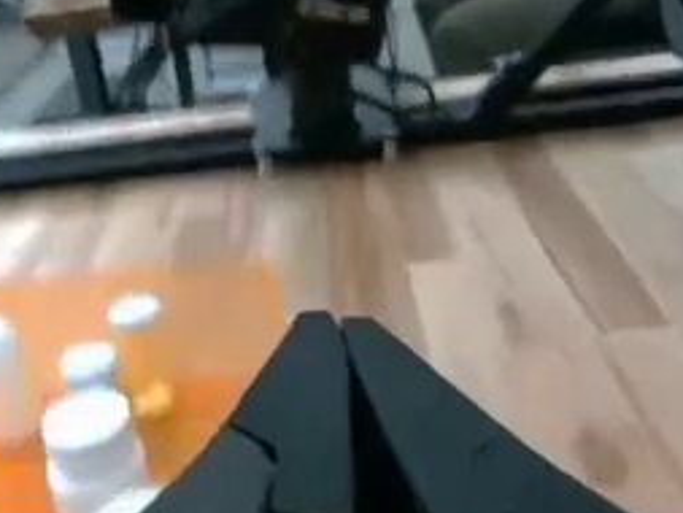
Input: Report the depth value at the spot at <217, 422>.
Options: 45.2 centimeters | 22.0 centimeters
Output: 45.2 centimeters
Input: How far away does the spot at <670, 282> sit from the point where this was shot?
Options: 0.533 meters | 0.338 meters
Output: 0.533 meters
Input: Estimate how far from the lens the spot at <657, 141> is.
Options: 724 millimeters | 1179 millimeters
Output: 724 millimeters
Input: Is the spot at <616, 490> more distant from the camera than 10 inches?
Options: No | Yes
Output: Yes
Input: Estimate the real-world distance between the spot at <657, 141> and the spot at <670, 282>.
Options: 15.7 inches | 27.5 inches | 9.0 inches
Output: 9.0 inches
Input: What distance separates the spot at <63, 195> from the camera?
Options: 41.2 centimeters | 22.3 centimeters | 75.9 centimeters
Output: 75.9 centimeters
